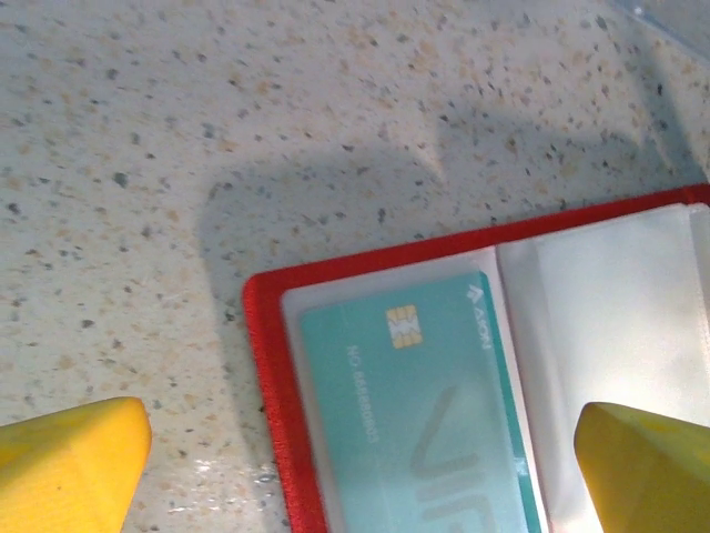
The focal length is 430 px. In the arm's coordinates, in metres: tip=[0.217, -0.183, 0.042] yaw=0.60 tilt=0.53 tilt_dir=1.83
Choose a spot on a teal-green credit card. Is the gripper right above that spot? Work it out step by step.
Teal-green credit card: pixel (422, 422)
Where the gripper would land: (344, 395)
Gap right in the image ~ 0.021 m
Gap up in the image ~ -0.008 m
Image right, in the arm's axes = (cos(yaw), sin(yaw)) = (cos(0.60), sin(0.60)) = (0.825, 0.565)
Image up, in the arm's axes = (-sin(yaw), cos(yaw)) = (-0.565, 0.825)
Move = gap right * image right + gap up * image up = 0.021 * (0.825, 0.565) + (-0.008) * (-0.565, 0.825) = (0.022, 0.005) m
New position = tip + move = (0.217, -0.183) + (0.022, 0.005) = (0.239, -0.178) m
Length of the move = sqrt(0.022**2 + 0.005**2) = 0.023 m
Lined up (within 0.02 m)? 0.023 >= 0.02, so no
